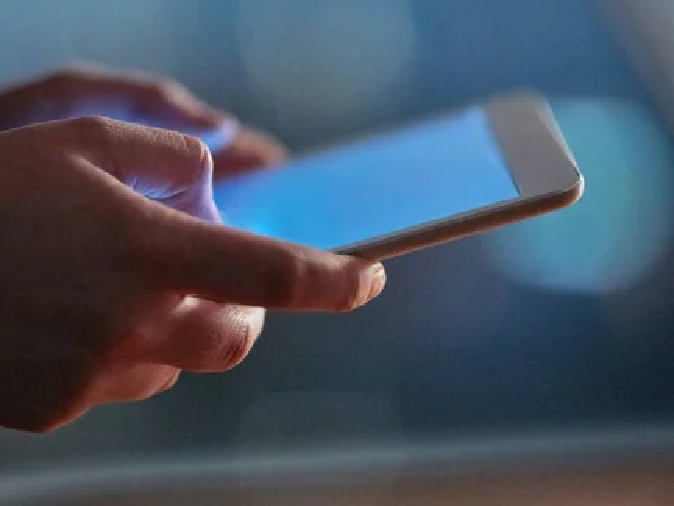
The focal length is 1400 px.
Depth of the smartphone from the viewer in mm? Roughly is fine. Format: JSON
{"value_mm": 432}
